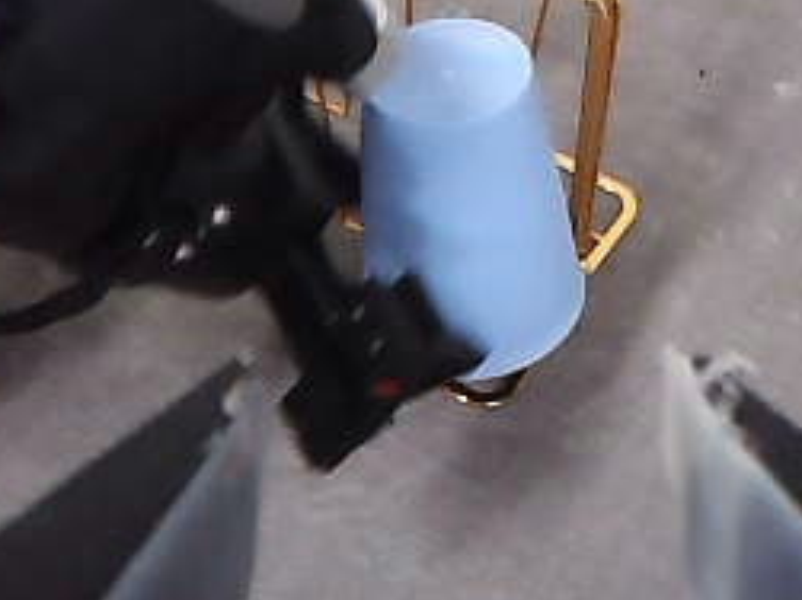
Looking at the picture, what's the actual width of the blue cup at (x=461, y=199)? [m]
I'd say 0.061 m.
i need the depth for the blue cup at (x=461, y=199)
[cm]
That's 42.2 cm.
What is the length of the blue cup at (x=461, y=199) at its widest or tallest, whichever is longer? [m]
My estimate is 0.114 m.
